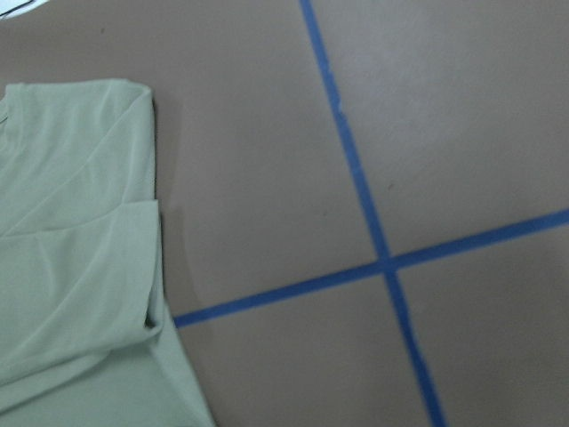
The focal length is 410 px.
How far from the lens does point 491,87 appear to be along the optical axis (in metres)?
0.31

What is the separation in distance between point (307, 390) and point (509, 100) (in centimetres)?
25.9

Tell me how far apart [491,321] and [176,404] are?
24.2cm

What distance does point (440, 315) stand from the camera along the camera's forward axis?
0.28 m

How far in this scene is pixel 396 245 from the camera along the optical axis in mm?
303

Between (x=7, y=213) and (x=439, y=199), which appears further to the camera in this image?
(x=7, y=213)

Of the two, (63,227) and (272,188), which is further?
(63,227)

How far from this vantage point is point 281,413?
0.989 ft

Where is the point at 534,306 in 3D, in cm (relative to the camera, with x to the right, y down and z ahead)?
(16.3, 6.2, 26.9)

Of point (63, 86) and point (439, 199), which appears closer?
point (439, 199)

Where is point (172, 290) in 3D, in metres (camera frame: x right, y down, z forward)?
(-0.097, 0.067, 0.352)

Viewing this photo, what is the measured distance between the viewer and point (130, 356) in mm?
345

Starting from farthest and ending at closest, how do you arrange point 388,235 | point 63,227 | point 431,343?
point 63,227
point 388,235
point 431,343

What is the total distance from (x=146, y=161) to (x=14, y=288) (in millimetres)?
184

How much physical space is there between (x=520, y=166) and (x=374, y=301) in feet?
0.46

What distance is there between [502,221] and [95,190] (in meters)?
0.35

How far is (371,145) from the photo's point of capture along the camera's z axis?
326 mm

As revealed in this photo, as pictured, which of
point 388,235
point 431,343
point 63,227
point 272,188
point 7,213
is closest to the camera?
point 431,343

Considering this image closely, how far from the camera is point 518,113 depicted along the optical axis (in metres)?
0.30

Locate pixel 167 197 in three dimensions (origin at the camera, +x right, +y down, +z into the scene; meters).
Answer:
(-0.107, -0.013, 0.373)

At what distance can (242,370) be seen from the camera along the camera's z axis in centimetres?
31.7

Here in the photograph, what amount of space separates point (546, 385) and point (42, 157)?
18.91 inches

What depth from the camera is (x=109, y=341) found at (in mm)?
333
